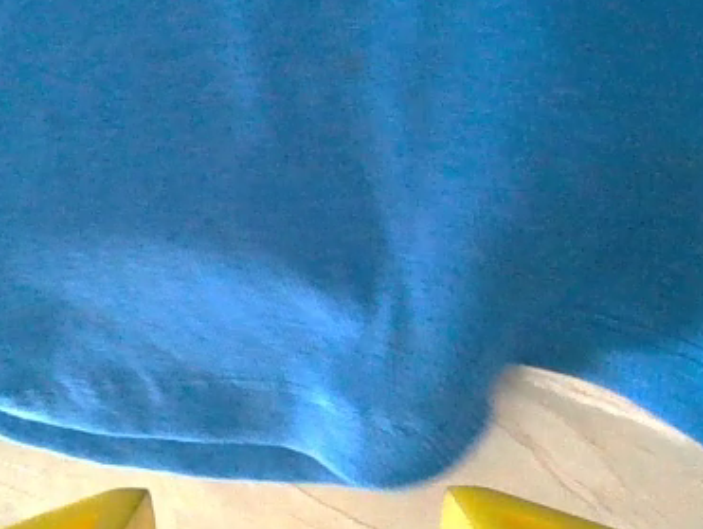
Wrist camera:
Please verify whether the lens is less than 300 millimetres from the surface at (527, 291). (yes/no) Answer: yes
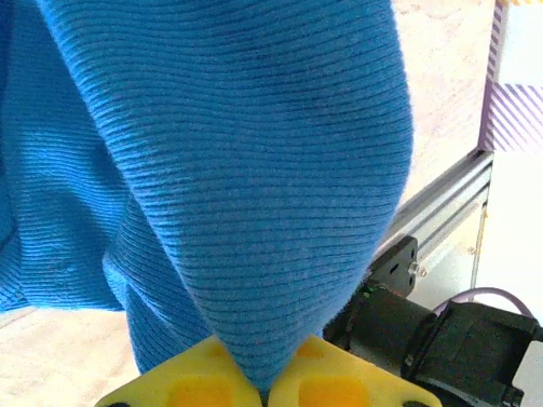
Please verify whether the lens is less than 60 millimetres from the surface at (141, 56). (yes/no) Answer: no
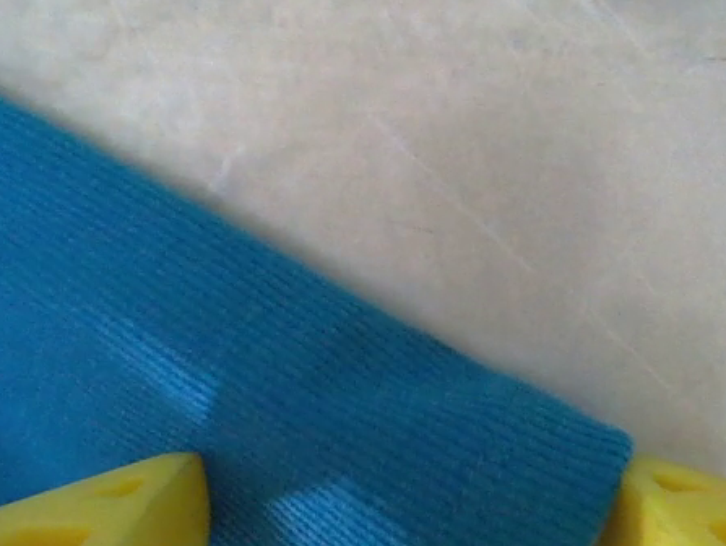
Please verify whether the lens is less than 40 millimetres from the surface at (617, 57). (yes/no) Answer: no
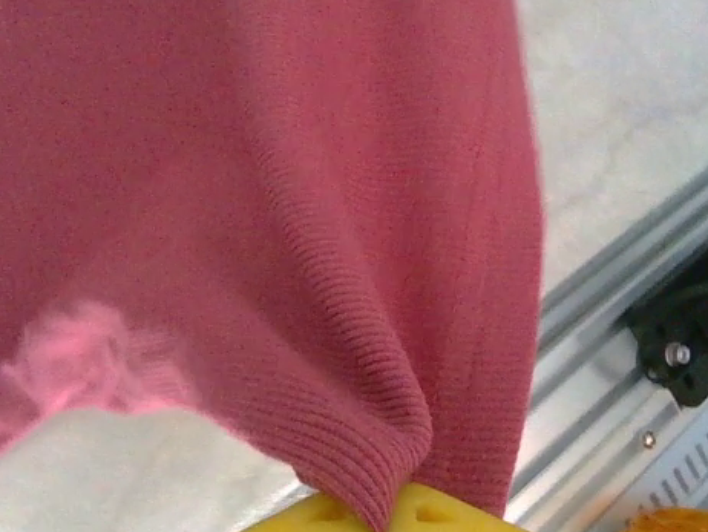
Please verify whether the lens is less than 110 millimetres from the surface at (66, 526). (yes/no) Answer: no
